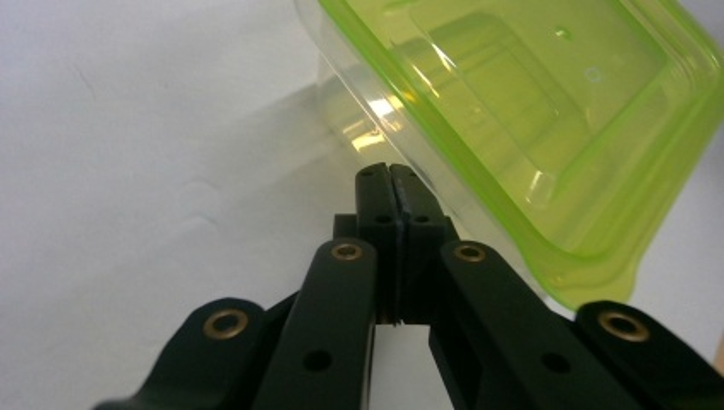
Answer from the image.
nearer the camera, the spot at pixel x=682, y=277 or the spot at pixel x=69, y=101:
the spot at pixel x=69, y=101
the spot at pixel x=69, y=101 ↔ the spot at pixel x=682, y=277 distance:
10 inches
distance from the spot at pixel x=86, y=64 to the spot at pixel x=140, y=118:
1 inch
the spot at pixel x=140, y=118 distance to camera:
4 inches
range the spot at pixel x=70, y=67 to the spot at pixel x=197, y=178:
2 inches
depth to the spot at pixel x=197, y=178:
4 inches
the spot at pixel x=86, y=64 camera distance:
4 inches
